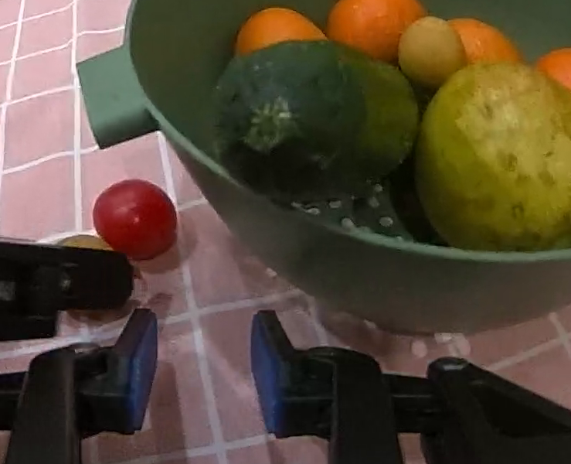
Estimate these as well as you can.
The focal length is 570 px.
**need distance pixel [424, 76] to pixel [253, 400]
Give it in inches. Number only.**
4.7

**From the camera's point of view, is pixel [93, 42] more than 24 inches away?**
No

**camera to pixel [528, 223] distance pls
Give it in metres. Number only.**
0.149

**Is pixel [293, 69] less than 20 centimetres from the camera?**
Yes

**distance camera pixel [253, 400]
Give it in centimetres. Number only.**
16.9

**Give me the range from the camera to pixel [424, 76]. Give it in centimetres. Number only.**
19.0

